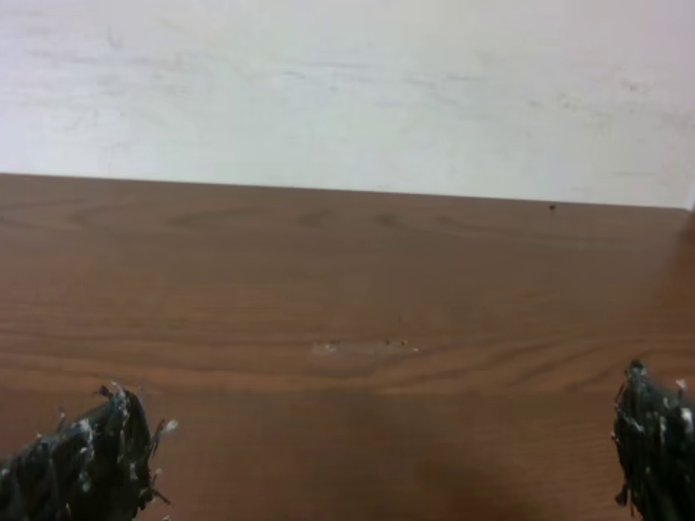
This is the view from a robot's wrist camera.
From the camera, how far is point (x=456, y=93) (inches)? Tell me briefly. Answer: In camera coordinates, point (x=456, y=93) has a depth of 22 inches.
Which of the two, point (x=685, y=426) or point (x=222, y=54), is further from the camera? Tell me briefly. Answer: From the camera's viewpoint, the farther of point (x=685, y=426) and point (x=222, y=54) is point (x=222, y=54).
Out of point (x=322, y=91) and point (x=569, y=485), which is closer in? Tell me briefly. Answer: Comparing how far point (x=322, y=91) and point (x=569, y=485) are from the camera, the nearer is point (x=569, y=485).
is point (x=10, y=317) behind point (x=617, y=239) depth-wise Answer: no
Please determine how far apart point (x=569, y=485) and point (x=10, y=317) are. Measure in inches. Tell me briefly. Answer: The Euclidean distance from point (x=569, y=485) to point (x=10, y=317) measures 16 inches.
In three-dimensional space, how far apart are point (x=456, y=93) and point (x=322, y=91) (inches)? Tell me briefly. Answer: The actual distance between point (x=456, y=93) and point (x=322, y=91) is close to 6 inches.
